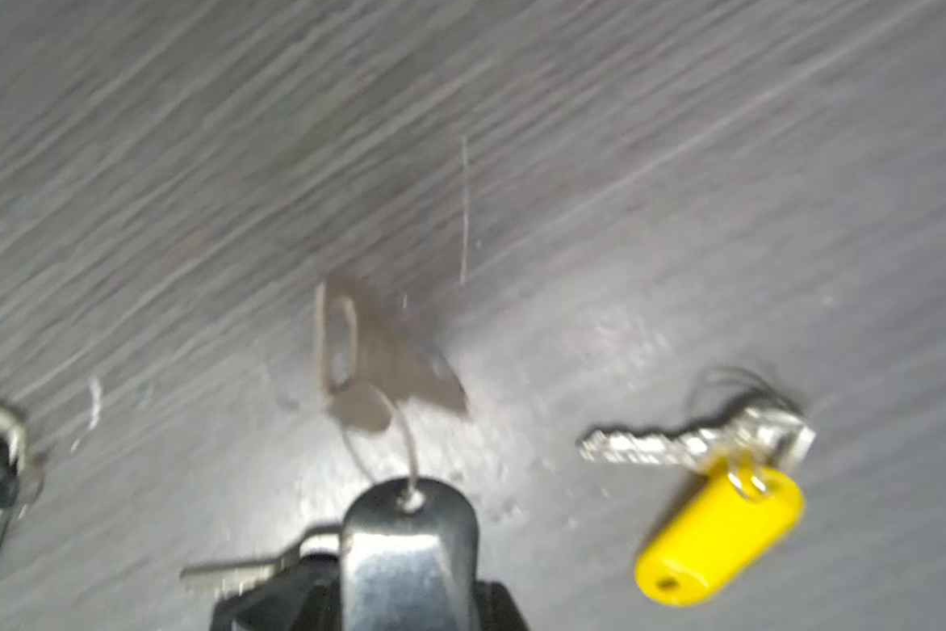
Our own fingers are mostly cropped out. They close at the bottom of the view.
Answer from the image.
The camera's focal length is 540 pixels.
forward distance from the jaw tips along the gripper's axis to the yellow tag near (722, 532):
4cm
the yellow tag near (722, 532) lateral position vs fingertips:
right by 7cm
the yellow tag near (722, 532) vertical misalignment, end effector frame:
down by 2cm
